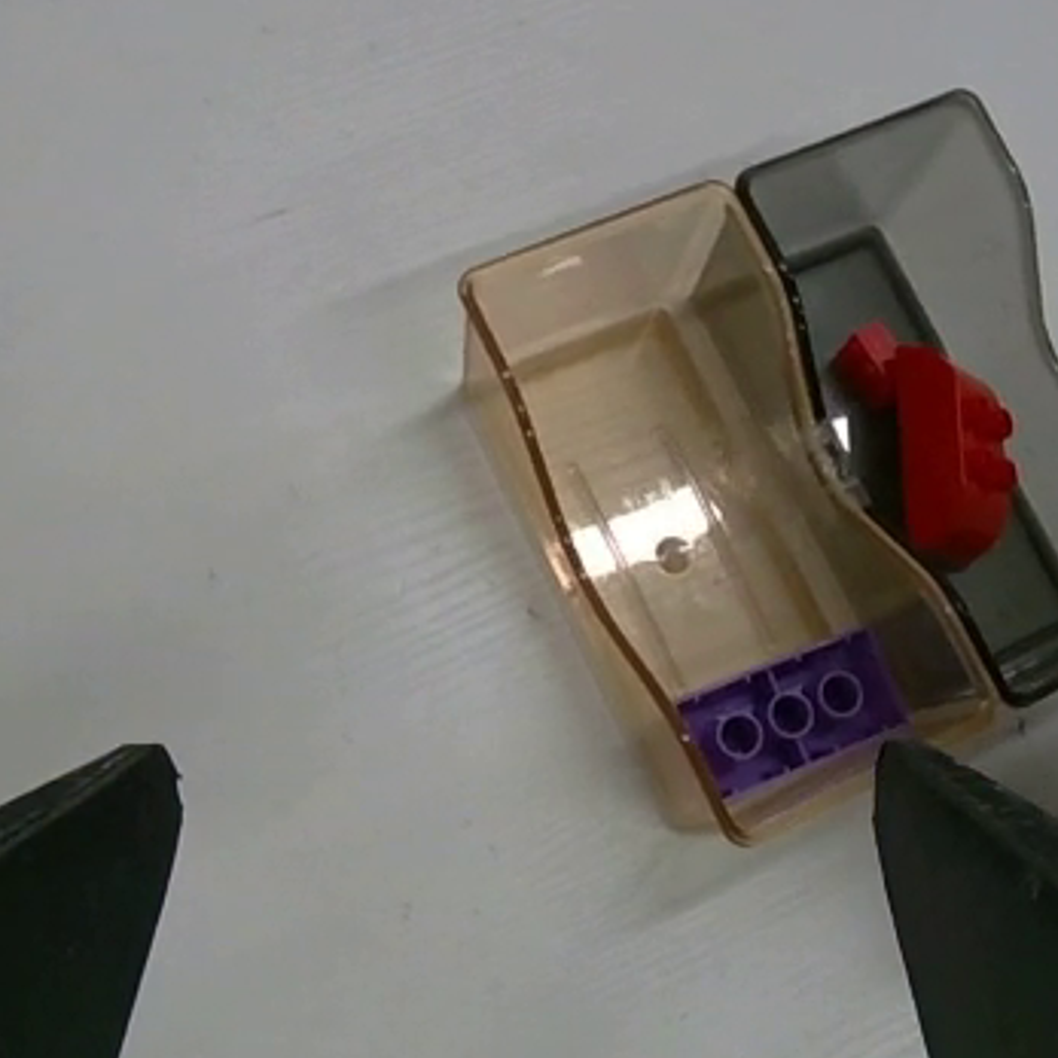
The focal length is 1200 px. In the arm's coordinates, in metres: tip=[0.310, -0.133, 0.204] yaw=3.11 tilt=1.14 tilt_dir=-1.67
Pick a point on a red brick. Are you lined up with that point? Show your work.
Red brick: pixel (931, 440)
Spot straight below the gripper: (459, 866)
Gap right in the picture ≈ 0.135 m
Gap up in the picture ≈ 0.120 m
Picture right, in the arm's axes = (cos(yaw), sin(yaw)) = (cos(3.11), sin(3.11)) = (-1.000, 0.032)
Picture up, in the arm's axes = (-sin(yaw), cos(yaw)) = (-0.032, -1.000)
Move = gap right × picture right + gap up × picture up = 0.135 × (-1.000, 0.032) + 0.120 × (-0.032, -1.000) = (-0.139, -0.116) m
Goal = tip + move = (0.310, -0.133) + (-0.139, -0.116) = (0.171, -0.249) m
Distance to move = √((-0.139)² + (-0.116)²) = 0.181 m
Lined up (within 0.02 m)? 0.181 ≥ 0.02, so no
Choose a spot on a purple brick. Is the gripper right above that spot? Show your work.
Purple brick: pixel (791, 721)
Spot straight below the gripper: (459, 866)
Gap right in the picture ≈ 0.092 m
Gap up in the picture ≈ 0.039 m
Picture right, in the arm's axes = (cos(yaw), sin(yaw)) = (cos(3.11), sin(3.11)) = (-1.000, 0.032)
Picture up, in the arm's axes = (-sin(yaw), cos(yaw)) = (-0.032, -1.000)
Move = gap right × picture right + gap up × picture up = 0.092 × (-1.000, 0.032) + 0.039 × (-0.032, -1.000) = (-0.093, -0.036) m
Goal = tip + move = (0.310, -0.133) + (-0.093, -0.036) = (0.217, -0.169) m
Distance to move = √((-0.093)² + (-0.036)²) = 0.100 m
Lined up (within 0.02 m)? 0.100 ≥ 0.02, so no
